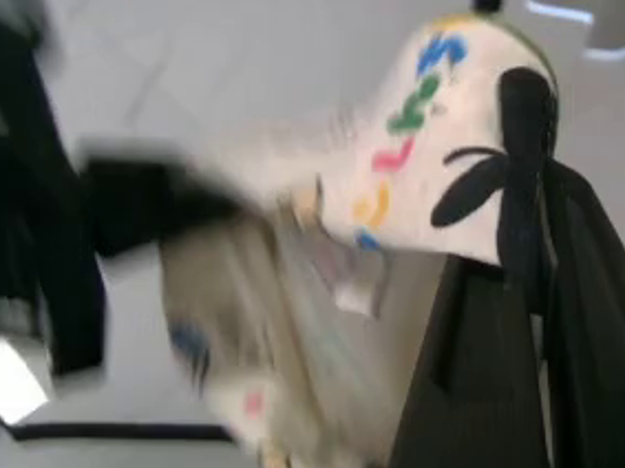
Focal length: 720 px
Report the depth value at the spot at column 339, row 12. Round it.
162 cm.
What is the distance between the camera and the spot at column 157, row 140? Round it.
142 cm.
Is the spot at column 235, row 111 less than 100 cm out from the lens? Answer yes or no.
No.
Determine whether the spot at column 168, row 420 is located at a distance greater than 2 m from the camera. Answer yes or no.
No.
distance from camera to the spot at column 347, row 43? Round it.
156 cm.
